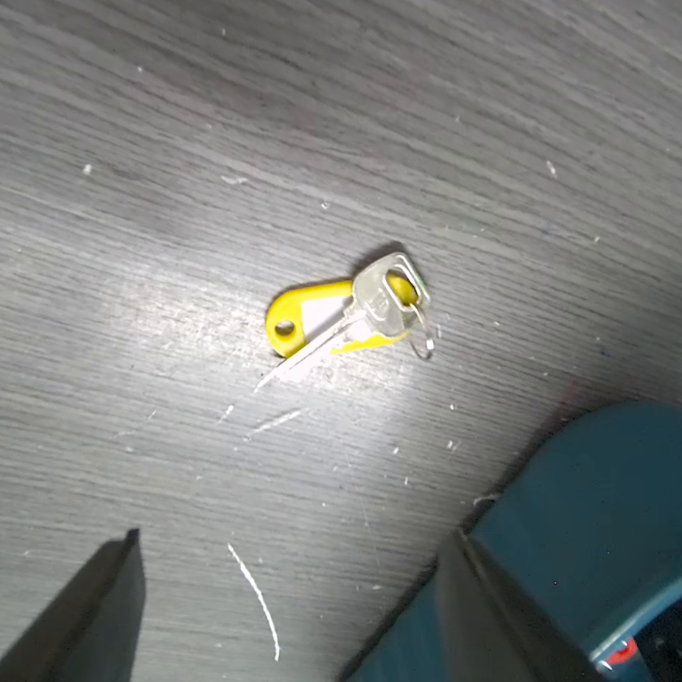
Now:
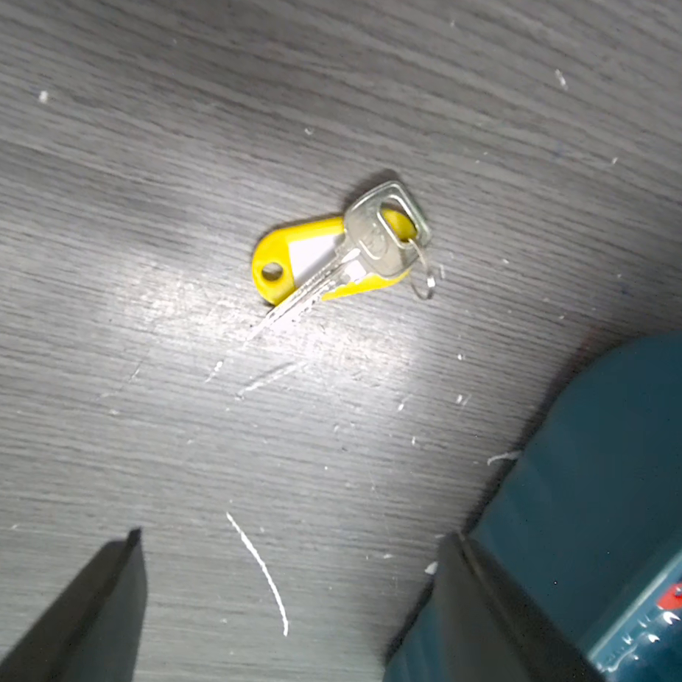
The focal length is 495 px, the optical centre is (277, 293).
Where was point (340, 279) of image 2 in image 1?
[347, 337]
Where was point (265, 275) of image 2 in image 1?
[278, 330]
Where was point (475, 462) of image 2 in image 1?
[462, 502]
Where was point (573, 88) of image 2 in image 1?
[562, 177]
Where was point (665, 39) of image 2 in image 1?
[643, 138]
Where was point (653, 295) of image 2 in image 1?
[628, 357]
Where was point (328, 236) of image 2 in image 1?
[338, 298]
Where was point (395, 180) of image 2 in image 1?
[401, 251]
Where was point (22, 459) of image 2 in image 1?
[39, 490]
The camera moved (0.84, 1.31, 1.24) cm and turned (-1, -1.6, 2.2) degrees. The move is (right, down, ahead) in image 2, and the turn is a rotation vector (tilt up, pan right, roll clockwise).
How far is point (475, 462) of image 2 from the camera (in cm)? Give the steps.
Match in image 1: (462, 502)
Lens distortion: small, but non-square pixels can throw off triangulation
Estimated depth: about 18.9 cm
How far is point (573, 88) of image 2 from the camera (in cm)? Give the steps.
Match in image 1: (562, 177)
Lens distortion: small, but non-square pixels can throw off triangulation
Estimated depth: about 13.2 cm
